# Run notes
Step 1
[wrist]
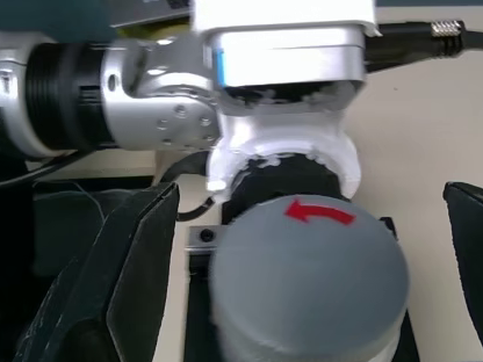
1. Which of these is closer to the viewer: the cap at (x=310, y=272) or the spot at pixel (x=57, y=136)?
cap at (x=310, y=272)
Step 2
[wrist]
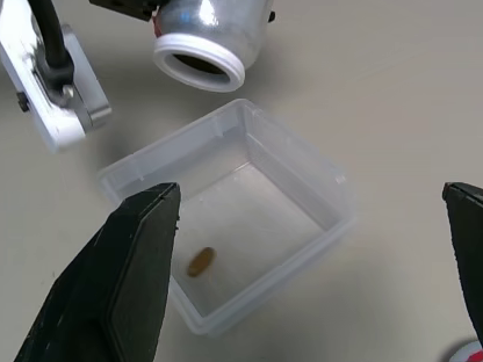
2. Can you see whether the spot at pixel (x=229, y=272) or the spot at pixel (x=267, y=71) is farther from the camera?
spot at pixel (x=267, y=71)
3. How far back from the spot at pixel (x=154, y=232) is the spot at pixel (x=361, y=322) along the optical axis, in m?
0.109
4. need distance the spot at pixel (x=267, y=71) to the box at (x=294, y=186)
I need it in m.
0.133
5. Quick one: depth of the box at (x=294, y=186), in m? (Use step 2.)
0.281
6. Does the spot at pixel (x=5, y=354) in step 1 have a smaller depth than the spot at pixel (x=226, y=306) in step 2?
Nope.
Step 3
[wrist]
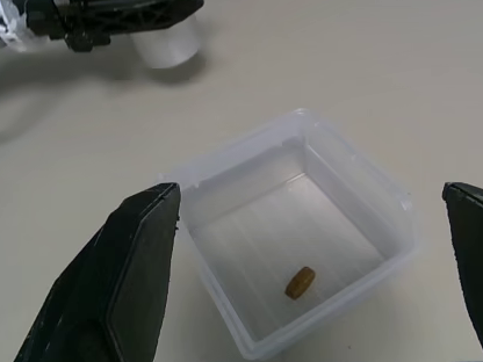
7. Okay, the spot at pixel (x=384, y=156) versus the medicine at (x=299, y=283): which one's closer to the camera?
medicine at (x=299, y=283)
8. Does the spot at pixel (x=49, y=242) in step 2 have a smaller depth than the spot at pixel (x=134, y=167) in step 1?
Yep.
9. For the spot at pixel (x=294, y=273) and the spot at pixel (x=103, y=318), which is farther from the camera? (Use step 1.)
spot at pixel (x=294, y=273)
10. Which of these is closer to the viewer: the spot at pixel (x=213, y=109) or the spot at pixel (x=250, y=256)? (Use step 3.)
spot at pixel (x=250, y=256)
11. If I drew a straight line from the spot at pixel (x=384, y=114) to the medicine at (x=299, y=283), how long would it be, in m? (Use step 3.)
0.149
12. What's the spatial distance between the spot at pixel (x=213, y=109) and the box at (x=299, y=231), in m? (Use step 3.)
0.136
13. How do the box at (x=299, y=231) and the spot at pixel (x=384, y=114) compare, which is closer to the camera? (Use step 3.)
box at (x=299, y=231)
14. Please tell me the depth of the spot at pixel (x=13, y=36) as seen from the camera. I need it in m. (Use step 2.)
0.181
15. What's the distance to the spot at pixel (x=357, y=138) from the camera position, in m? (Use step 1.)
0.418
